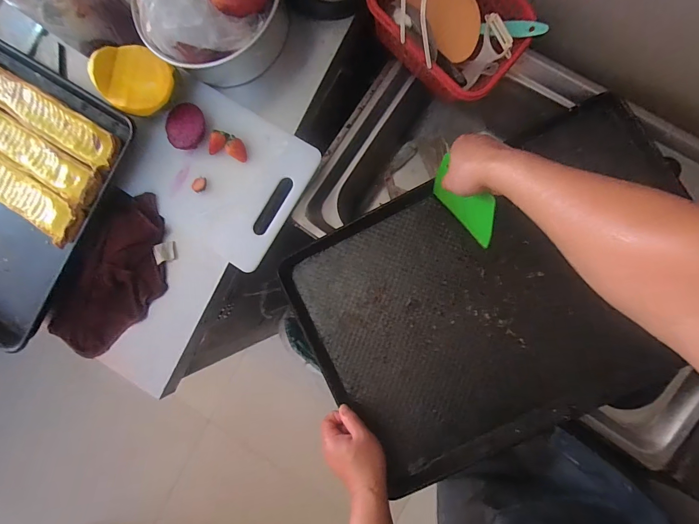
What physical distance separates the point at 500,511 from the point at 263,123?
0.610 m

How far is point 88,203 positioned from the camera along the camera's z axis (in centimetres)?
51.8

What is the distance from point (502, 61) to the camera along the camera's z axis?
521mm

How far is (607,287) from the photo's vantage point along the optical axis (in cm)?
30.3

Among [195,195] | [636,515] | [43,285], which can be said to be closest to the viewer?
[636,515]

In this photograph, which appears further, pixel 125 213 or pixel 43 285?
pixel 43 285

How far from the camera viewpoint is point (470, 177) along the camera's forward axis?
417mm

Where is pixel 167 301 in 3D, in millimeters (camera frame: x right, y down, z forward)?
(-286, 62, 559)

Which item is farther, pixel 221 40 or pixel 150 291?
pixel 150 291

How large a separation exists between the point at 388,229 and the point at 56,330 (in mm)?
559

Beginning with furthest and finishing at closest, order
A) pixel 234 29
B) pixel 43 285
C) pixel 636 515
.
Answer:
1. pixel 43 285
2. pixel 234 29
3. pixel 636 515

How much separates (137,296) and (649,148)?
31.39 inches

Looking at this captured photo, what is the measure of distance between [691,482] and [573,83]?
2.018 feet

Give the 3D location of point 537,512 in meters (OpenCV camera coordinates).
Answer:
(0.221, 0.294, 0.417)

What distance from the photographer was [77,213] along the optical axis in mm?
528

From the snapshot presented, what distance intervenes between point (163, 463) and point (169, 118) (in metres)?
1.524

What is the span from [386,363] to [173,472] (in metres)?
1.420

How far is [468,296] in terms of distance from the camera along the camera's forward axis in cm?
56.6

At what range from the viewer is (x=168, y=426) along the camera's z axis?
1.516 m

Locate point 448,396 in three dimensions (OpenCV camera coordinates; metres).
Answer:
(0.155, 0.210, 0.555)

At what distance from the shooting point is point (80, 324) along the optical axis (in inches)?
21.50

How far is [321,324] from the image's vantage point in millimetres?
579
